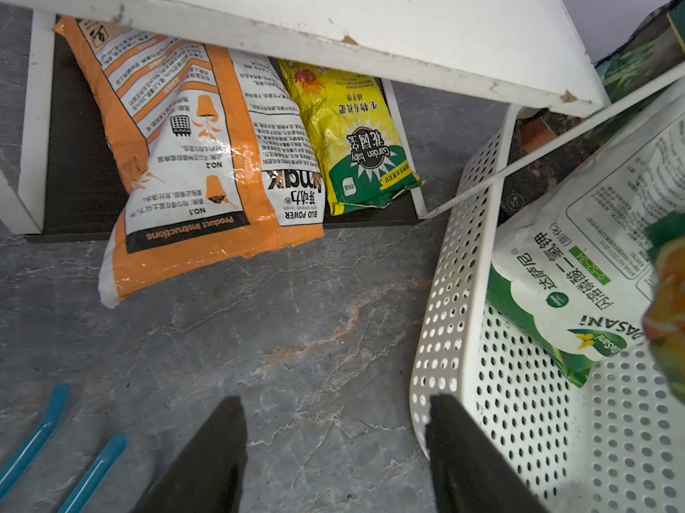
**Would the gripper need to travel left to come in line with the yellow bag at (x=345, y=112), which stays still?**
Nope

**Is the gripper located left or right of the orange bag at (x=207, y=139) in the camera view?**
Right

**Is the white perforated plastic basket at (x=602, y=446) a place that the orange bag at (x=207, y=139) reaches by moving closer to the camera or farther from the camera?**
Farther

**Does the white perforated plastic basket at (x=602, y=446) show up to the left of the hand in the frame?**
Nope

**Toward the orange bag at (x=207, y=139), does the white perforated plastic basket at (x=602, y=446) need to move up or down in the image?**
Up

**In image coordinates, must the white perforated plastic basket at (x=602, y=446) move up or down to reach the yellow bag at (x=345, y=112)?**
Up

